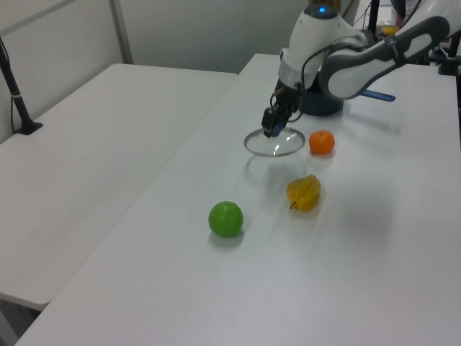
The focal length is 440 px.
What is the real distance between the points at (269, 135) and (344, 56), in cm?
32.9
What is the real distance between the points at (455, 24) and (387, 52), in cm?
13.0
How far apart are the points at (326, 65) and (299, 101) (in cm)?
18.6
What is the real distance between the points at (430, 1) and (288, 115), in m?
0.447
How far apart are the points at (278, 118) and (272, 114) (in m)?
0.044
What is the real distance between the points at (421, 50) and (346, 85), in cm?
15.1
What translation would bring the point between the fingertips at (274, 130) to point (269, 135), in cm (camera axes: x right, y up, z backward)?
-1.6, -1.6, 3.0
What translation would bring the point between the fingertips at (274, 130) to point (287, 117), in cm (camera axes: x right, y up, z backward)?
3.4, 3.2, 1.0
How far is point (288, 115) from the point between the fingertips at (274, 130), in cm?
5.5
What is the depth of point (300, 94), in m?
1.056
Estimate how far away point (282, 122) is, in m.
1.200
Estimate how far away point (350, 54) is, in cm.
89.0
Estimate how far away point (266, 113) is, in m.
1.087
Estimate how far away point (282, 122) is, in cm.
119.9
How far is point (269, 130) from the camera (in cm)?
114.8
